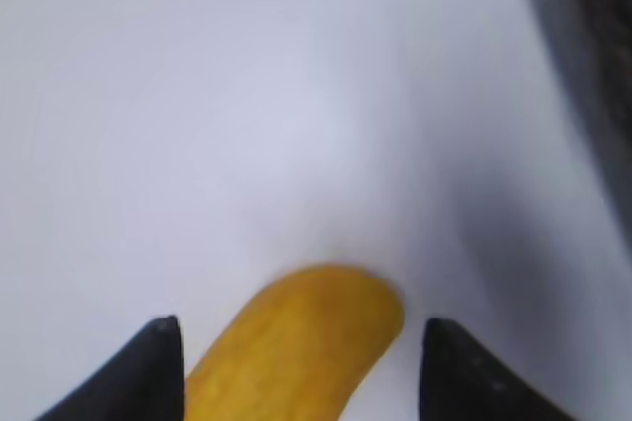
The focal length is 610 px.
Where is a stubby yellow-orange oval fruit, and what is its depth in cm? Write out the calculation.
Pixel: (289, 371)
Opposite edges: (225, 329), (338, 417)
Size in the image = sqrt((338 - 225)^2 + (417 - 329)^2) = 143 px
Physical size ≈ 5.9 cm
Distance from the camera = focal length * physical size / size in the image = 610 * 5.9 / 143 = 25.2 cm
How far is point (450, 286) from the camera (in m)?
0.272
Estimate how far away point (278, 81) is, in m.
0.275
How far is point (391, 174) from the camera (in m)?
0.272
